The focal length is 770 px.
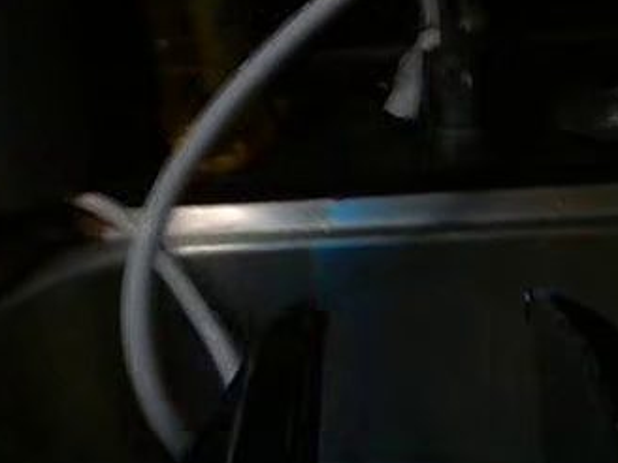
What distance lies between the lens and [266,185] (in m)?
0.456

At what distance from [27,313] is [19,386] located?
0.038m

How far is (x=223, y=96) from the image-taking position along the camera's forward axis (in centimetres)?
33.3

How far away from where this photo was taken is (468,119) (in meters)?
0.447

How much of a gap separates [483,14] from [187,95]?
0.177 metres

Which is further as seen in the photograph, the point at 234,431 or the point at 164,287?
the point at 164,287

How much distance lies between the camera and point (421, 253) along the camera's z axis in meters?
0.406

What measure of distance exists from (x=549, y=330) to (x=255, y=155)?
0.395m

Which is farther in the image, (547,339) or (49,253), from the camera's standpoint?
(49,253)

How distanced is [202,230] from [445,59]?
0.168 meters

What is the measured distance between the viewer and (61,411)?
1.403ft

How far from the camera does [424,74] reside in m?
0.421

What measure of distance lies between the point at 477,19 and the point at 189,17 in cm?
16.2

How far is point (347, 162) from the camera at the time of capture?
0.461 m

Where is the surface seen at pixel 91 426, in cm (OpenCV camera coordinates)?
(-12.1, 10.9, 44.0)

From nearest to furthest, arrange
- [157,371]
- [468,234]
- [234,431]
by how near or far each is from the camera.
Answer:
1. [234,431]
2. [157,371]
3. [468,234]

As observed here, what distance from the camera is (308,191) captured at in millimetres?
444

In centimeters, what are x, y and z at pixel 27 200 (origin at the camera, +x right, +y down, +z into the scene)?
(-16.2, -1.8, 45.4)

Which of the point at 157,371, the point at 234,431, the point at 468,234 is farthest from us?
the point at 468,234

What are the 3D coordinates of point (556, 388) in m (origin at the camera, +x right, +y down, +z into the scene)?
(0.031, 0.020, 0.093)

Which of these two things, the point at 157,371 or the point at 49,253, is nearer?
the point at 157,371

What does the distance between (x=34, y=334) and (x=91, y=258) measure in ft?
0.164

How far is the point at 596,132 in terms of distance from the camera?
0.432 metres
